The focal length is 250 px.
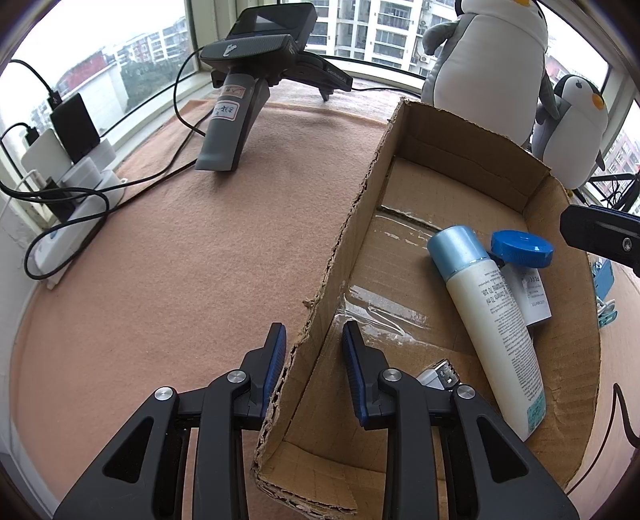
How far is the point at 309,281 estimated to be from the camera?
0.146 meters

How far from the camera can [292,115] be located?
24.5 cm

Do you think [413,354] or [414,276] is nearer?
[413,354]

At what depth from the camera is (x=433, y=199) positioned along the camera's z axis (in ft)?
0.590

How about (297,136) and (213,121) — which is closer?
(213,121)

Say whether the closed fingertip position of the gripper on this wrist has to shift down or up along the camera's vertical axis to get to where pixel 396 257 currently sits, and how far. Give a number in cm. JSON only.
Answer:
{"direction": "up", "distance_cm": 4.0}

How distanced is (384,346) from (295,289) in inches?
2.39

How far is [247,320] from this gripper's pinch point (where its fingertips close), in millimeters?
39

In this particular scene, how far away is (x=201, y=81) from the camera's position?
295mm

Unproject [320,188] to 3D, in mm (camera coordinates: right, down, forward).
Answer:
(3, -60, 184)

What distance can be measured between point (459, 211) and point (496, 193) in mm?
59

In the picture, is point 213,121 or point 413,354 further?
point 213,121

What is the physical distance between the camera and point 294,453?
3.46 inches

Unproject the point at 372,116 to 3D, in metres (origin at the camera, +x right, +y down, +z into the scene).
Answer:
(0.069, -0.182, 0.254)

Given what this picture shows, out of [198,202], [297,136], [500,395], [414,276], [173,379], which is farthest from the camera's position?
[297,136]

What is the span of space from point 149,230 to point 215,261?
7.3cm

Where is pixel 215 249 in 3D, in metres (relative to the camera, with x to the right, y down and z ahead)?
(-0.067, -0.011, 0.155)

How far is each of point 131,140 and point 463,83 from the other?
427 millimetres

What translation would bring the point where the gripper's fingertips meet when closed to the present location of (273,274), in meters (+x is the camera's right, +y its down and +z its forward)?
(-0.025, -0.030, 0.017)

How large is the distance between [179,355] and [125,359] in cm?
4.5

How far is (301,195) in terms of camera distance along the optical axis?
18.0 centimetres

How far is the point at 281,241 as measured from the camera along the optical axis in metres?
0.159

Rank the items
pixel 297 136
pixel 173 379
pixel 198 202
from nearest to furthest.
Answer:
pixel 173 379 → pixel 198 202 → pixel 297 136

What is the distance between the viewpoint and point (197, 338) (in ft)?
0.414

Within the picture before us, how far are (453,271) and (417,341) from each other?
44 millimetres

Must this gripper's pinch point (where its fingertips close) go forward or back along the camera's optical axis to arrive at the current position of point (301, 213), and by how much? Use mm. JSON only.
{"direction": "forward", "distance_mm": 41}

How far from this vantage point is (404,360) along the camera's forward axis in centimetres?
12.0
